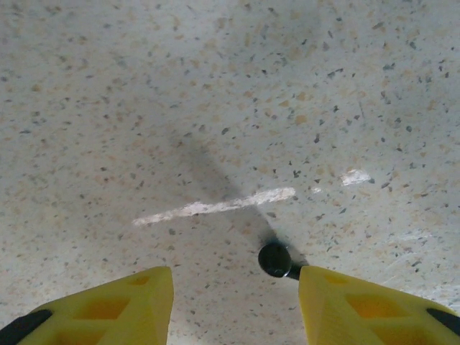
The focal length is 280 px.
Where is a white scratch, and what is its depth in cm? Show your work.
Pixel: (215, 207)
Edges: (136, 219), (294, 192)
Size in pixels = √((294 − 136)² + (219 − 192)²) = 160 px
Physical size ≈ 7.8 cm
Distance from the camera = focal length × physical size / size in pixels = 280 × 7.8 / 160 = 13.7 cm
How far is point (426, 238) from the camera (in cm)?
12.3
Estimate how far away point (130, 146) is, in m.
0.122
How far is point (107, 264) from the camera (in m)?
0.156
